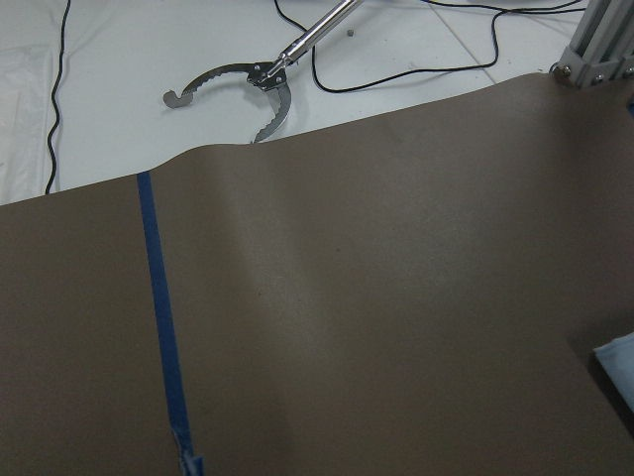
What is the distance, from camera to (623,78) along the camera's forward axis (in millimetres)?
402

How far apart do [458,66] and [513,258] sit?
0.366 m

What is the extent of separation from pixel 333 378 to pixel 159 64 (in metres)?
0.509

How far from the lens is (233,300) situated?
296 mm

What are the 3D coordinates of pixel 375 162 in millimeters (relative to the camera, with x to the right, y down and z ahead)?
(45, -61, 359)

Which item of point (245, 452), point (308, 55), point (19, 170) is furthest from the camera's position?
point (308, 55)

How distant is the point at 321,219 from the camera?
33.0 cm

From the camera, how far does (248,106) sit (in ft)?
1.825

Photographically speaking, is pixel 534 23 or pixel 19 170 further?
pixel 534 23

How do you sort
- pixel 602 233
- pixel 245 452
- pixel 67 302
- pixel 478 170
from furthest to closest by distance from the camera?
1. pixel 478 170
2. pixel 602 233
3. pixel 67 302
4. pixel 245 452

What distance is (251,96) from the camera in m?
0.565

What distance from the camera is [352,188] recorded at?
34.4cm

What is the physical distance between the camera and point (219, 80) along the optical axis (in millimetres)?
582

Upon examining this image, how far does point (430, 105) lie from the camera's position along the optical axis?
0.391 m

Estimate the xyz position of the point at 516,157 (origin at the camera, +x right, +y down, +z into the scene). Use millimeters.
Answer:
(155, -65, 358)

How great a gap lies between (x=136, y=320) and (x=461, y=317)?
8.00 inches

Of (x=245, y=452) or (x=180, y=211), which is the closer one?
(x=245, y=452)

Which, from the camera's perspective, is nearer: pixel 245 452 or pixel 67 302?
pixel 245 452

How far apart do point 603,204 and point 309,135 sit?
22.5 cm

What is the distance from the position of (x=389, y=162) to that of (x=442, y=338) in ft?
0.477

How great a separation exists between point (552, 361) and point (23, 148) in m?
0.566

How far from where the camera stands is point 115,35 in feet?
2.120

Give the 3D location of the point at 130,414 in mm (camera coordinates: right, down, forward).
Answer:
(-105, 97, 259)
